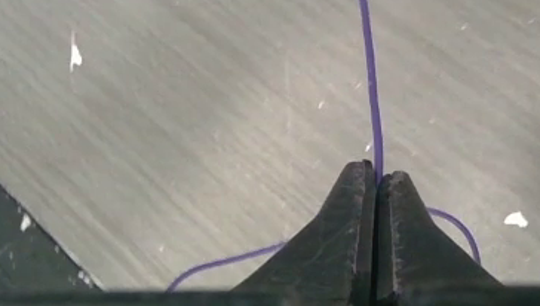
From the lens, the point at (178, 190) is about 39 cm away.
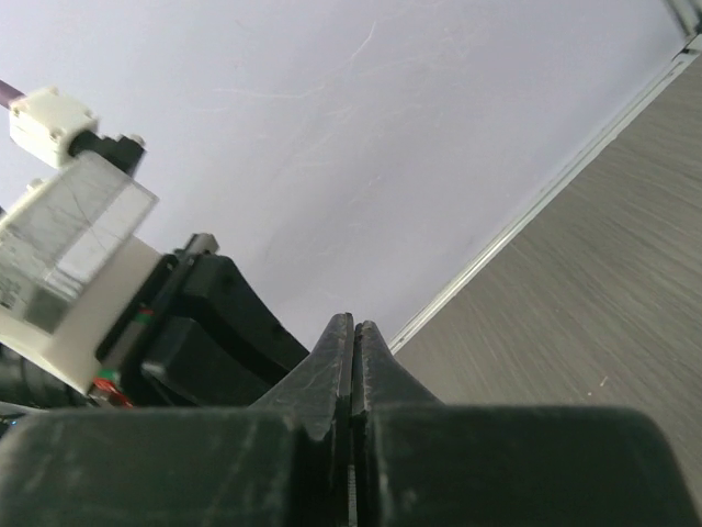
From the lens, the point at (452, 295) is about 67 cm away.
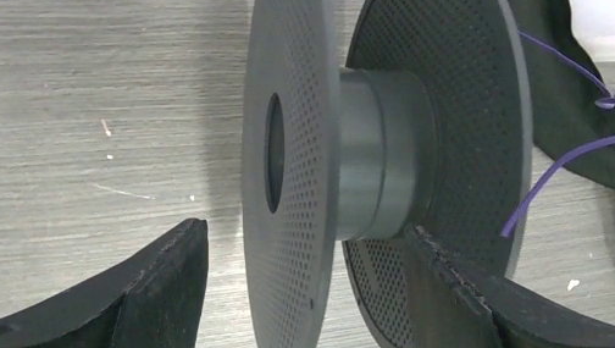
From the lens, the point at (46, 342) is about 6 cm away.
